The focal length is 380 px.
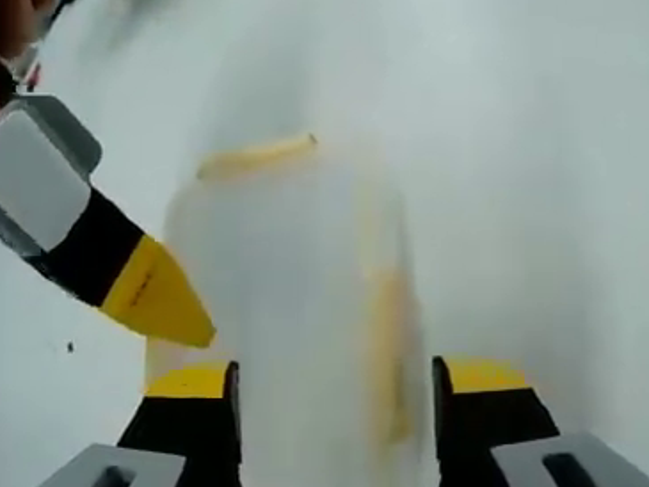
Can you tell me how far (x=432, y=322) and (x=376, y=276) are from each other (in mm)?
40

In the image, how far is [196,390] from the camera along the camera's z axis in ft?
0.308

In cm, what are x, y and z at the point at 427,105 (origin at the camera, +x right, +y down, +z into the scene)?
(6.3, -8.3, 21.4)

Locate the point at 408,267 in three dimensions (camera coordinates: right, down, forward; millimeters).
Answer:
(44, 13, 198)

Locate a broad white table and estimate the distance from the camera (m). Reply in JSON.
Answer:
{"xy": [521, 79], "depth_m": 0.191}

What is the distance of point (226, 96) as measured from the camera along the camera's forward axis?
0.289 m

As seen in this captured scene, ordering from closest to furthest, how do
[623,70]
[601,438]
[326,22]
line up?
1. [601,438]
2. [623,70]
3. [326,22]

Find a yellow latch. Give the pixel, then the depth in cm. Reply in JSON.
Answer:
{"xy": [258, 159], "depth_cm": 25.7}

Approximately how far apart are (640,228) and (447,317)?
0.116m

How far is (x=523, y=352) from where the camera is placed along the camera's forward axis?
16.3 centimetres

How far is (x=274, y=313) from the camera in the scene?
8.78 inches

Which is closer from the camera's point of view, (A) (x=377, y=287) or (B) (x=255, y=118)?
(A) (x=377, y=287)

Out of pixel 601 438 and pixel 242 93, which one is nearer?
pixel 601 438

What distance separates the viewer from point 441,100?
0.691 feet

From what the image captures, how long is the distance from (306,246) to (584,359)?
0.550ft

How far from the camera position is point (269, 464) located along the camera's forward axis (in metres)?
0.200

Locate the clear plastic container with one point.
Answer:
(292, 345)

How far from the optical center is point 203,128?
0.290m

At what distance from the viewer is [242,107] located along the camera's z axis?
27.8 cm

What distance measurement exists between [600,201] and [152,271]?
20.3 centimetres
